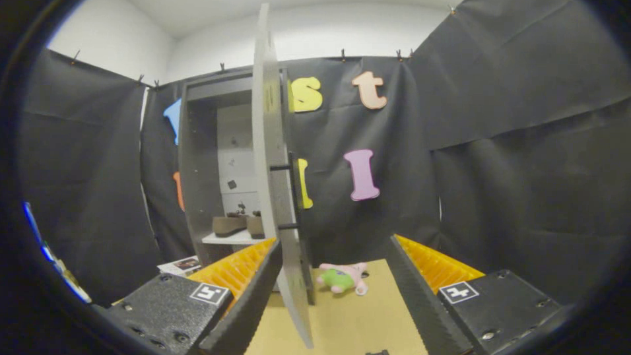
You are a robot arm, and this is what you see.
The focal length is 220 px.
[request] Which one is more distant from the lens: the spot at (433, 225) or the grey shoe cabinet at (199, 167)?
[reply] The spot at (433, 225) lies farther out.
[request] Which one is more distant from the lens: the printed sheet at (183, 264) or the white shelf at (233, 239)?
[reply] The printed sheet lies farther out.
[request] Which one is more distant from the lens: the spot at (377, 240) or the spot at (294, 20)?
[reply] The spot at (294, 20) lies farther out.
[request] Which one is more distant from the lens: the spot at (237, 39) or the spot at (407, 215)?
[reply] The spot at (237, 39) lies farther out.
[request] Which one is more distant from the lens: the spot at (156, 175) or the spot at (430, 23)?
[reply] The spot at (430, 23) lies farther out.
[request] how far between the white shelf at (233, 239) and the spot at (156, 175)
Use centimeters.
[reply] Somewhere around 87.5cm.
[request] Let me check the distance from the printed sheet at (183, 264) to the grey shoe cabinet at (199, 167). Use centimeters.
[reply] About 56.4cm, straight-line.
